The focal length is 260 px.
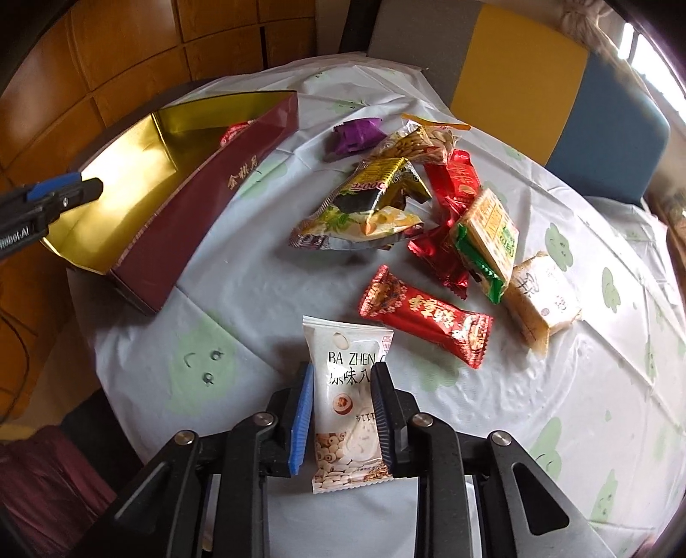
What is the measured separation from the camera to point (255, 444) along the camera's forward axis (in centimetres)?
6.4

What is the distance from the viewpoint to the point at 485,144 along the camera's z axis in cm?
27.5

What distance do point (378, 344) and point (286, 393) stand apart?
5.7 centimetres

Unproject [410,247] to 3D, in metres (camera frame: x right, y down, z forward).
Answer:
(0.042, -0.033, 0.156)

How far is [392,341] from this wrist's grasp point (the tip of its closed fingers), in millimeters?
38

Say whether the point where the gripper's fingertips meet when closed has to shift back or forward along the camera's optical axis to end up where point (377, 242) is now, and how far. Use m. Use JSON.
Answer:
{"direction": "forward", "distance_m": 0.030}

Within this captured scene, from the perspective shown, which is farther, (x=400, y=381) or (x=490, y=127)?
(x=490, y=127)

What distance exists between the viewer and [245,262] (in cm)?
17.1

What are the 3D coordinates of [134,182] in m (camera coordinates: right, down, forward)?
(-0.269, -0.153, 0.240)

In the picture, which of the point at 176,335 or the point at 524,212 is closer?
the point at 176,335

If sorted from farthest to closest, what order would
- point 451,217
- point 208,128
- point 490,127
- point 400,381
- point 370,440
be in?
point 490,127 > point 208,128 > point 451,217 > point 400,381 > point 370,440

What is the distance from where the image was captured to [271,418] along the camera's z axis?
0.076 meters

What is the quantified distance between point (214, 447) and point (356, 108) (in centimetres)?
38.9

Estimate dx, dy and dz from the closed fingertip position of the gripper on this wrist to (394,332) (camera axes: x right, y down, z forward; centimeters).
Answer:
(3.1, -1.7, 2.4)

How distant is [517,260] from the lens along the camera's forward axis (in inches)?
7.35

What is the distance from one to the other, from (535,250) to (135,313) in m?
0.342

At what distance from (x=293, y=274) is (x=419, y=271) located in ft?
0.278

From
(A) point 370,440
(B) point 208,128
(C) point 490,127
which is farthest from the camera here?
(C) point 490,127

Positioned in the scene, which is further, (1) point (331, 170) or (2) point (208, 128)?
(2) point (208, 128)

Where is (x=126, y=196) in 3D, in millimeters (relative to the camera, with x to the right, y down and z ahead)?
(-263, -127, 225)

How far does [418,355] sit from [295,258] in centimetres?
10.0

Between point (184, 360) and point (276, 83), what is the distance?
50.6 cm

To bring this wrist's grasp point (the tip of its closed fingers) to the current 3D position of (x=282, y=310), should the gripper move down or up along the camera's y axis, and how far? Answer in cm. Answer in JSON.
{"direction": "up", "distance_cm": 3.1}

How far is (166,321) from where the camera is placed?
150mm

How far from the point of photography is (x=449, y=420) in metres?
0.129

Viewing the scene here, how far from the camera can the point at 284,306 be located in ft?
0.515

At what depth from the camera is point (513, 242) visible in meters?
0.161
